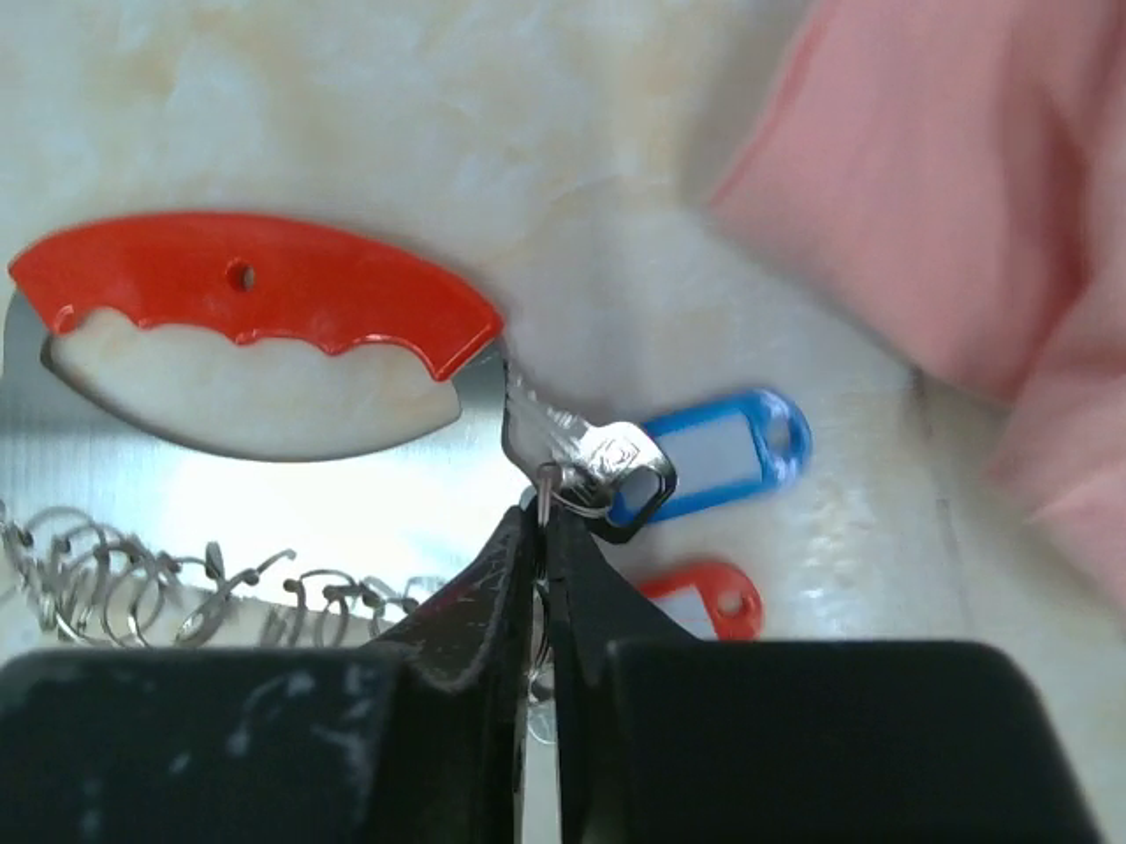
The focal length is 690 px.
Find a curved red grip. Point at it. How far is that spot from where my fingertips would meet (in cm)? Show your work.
Where the fingertips would meet: at (545, 521), depth ≈ 14.9 cm
Curved red grip: at (248, 276), depth ≈ 15.7 cm
Ahead = object depth − fingertip depth = 15.7 − 14.9 = 0.8 cm
Right of the fingertips ≈ -6.8 cm
Down from the fingertips ≈ -5.5 cm
Total distance = √(ahead² + right² + down²) = √(0.8² + (-6.8)² + (-5.5)²) = 8.8 cm
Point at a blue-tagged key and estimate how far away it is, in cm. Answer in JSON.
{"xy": [741, 447], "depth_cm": 14.4}
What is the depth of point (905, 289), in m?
0.13
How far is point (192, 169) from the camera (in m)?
0.16
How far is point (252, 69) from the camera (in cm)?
15.3
